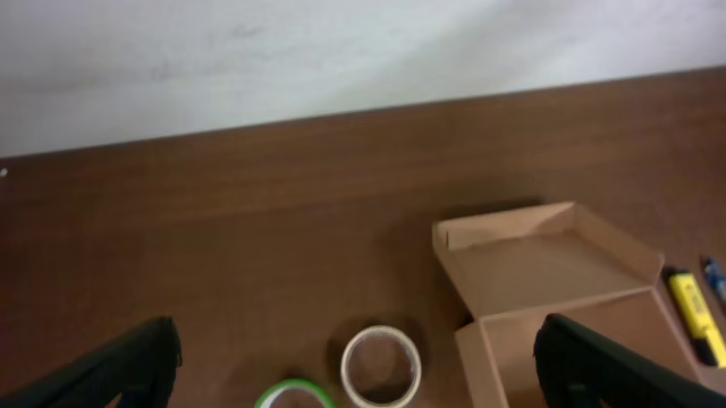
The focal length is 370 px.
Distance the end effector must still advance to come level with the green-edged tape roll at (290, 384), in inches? approximately 7.7 inches
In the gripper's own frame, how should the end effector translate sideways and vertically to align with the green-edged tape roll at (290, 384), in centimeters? 7.8 centimeters left, then 27.1 centimeters down
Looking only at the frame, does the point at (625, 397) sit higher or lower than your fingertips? lower
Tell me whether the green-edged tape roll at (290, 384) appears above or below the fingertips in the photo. below
